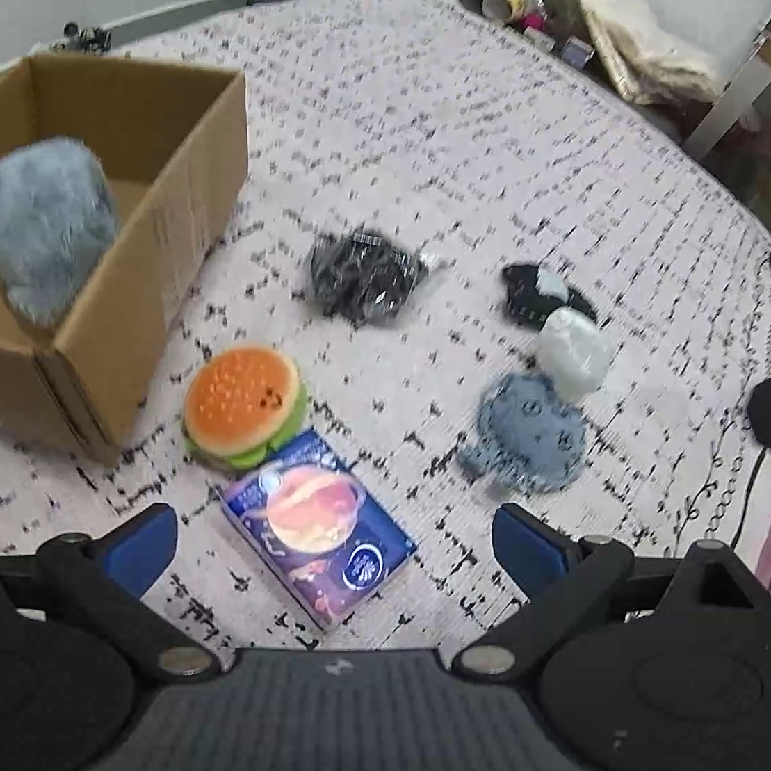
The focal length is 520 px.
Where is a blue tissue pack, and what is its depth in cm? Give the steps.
Position in the image: (305, 513)
Endpoints: (265, 463), (373, 592)
Size in the image = sqrt((373 - 265)^2 + (592 - 463)^2) = 168 px
True size ≈ 7.0 cm
Distance = focal length * true size / size in the image = 520 * 7.0 / 168 = 21.7 cm
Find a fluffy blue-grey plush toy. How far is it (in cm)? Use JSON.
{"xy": [46, 218], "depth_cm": 19.9}
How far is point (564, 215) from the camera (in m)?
0.366
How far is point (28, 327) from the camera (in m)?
0.237
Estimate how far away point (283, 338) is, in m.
0.271
